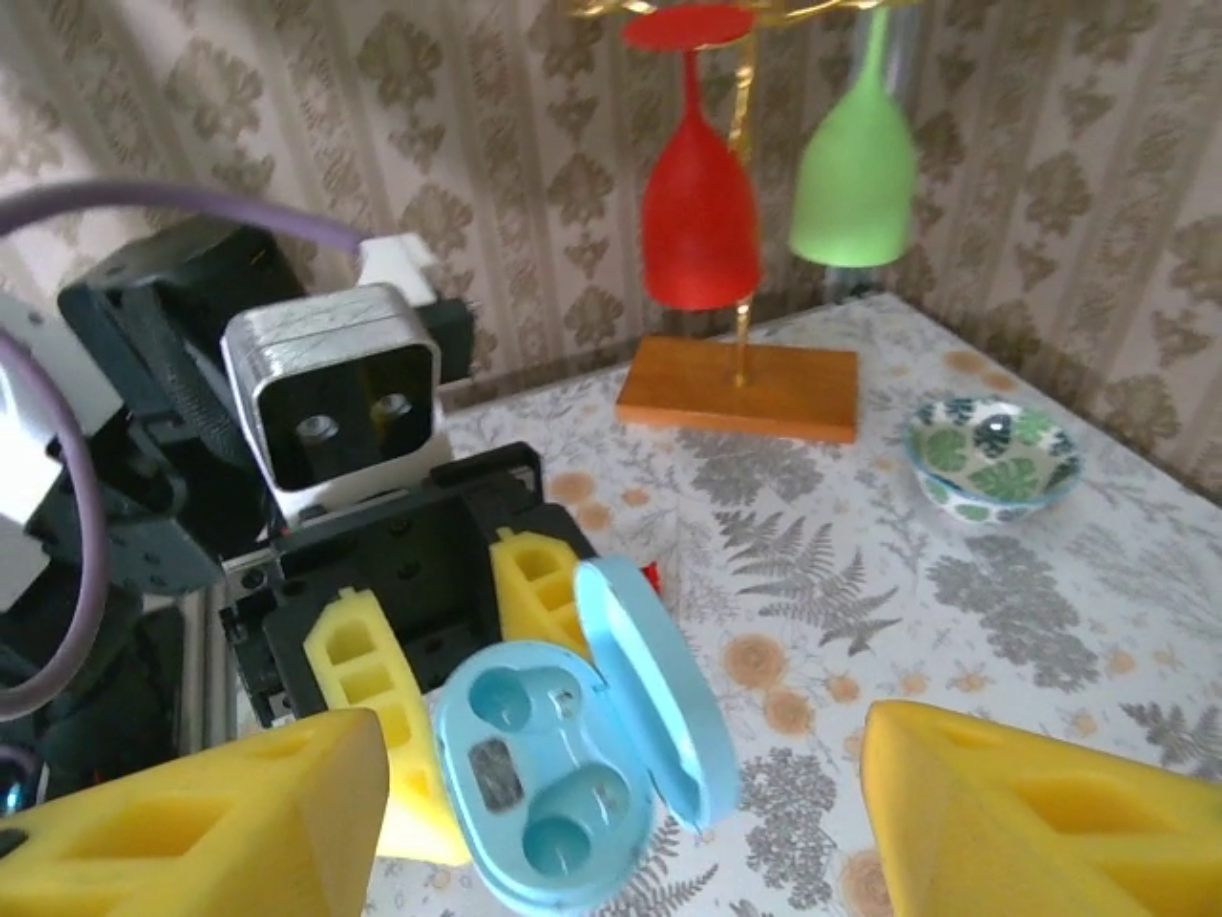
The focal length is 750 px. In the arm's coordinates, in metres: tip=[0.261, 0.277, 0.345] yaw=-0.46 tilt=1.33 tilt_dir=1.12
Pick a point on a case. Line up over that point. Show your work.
Case: at (554, 774)
Where the gripper would land: below the image
Offset right in the image: about -0.018 m
Offset up in the image: about 0.029 m
Image right, in the arm's axes = (cos(yaw), sin(yaw)) = (cos(-0.46), sin(-0.46)) = (0.896, -0.444)
Image up, in the arm's axes = (-sin(yaw), cos(yaw)) = (0.444, 0.896)
Move = offset right * image right + offset up * image up = -0.018 * (0.896, -0.444) + 0.029 * (0.444, 0.896) = (-0.003, 0.034) m
Goal = tip + move = (0.261, 0.277) + (-0.003, 0.034) = (0.258, 0.311) m
Distance to move = sqrt((-0.003)^2 + 0.034^2) = 0.034 m
Lined up already (within 0.02 m)? 0.034 >= 0.02, so no
